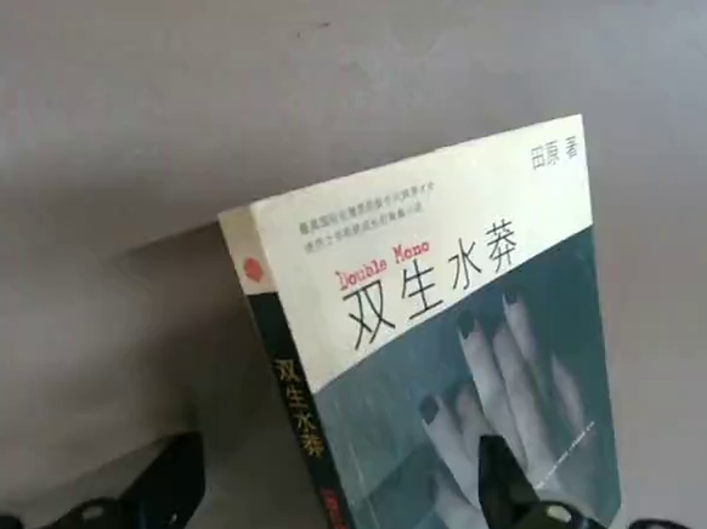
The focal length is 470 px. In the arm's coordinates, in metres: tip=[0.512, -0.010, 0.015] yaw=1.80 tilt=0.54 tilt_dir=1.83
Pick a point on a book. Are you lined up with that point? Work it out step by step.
Book: pixel (419, 288)
Spot straight below the gripper: (344, 442)
Error right in the image ≈ 0.020 m
Error up in the image ≈ 0.052 m
Image right, in the arm's axes = (cos(yaw), sin(yaw)) = (cos(1.80), sin(1.80)) = (-0.227, 0.974)
Image up, in the arm's axes = (-sin(yaw), cos(yaw)) = (-0.974, -0.227)
Move = error right · image right + error up · image up = 0.020 · (-0.227, 0.974) + 0.052 · (-0.974, -0.227) = (-0.055, 0.008) m
Goal = tip + move = (0.512, -0.010) + (-0.055, 0.008) = (0.457, -0.002) m
Distance to move = √((-0.055)² + 0.008²) = 0.056 m
Lined up (within 0.02 m)? 0.056 ≥ 0.02, so no
